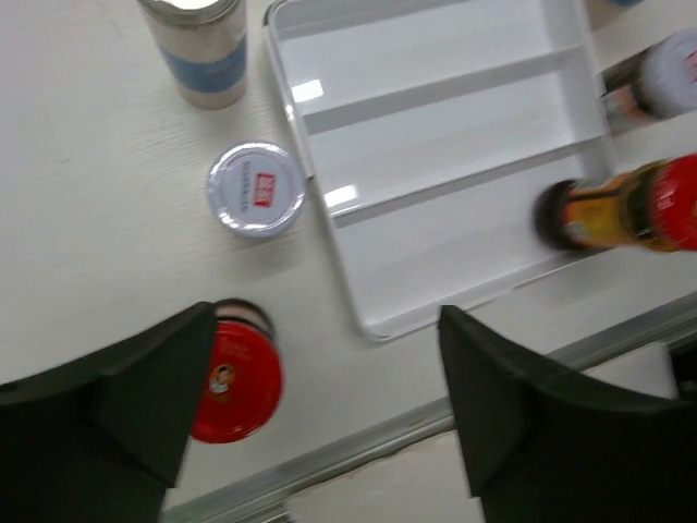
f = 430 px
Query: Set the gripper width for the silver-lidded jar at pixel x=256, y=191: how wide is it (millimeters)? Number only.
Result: 60
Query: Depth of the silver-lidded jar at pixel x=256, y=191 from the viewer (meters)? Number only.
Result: 0.265
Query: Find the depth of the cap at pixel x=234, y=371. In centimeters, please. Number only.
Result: 22.3
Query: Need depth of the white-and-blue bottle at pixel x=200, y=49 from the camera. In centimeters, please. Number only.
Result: 24.3
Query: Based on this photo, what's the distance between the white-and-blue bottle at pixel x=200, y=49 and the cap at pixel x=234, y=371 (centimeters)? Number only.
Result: 18.2
